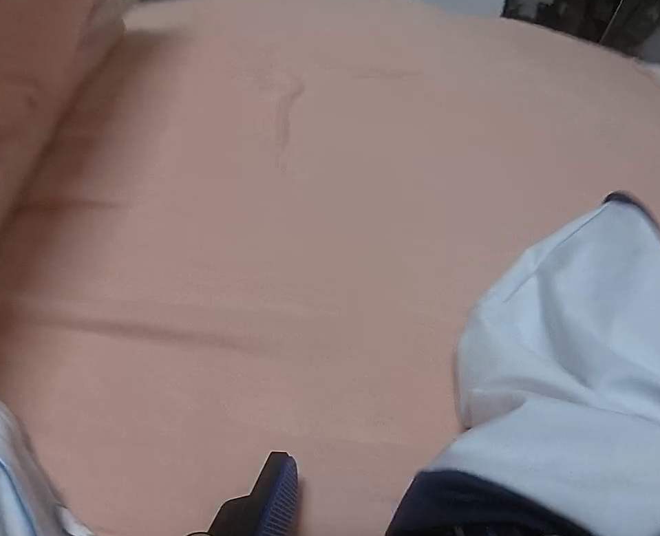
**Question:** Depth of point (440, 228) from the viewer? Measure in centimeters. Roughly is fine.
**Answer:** 26 cm

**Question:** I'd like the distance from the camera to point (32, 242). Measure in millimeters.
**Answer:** 256 mm

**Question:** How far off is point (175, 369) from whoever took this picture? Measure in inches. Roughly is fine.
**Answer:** 7 in

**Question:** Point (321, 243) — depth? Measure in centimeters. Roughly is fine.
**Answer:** 25 cm

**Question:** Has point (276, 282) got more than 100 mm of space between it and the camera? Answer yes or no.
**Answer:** yes

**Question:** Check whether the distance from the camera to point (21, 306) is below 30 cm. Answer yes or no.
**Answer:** yes

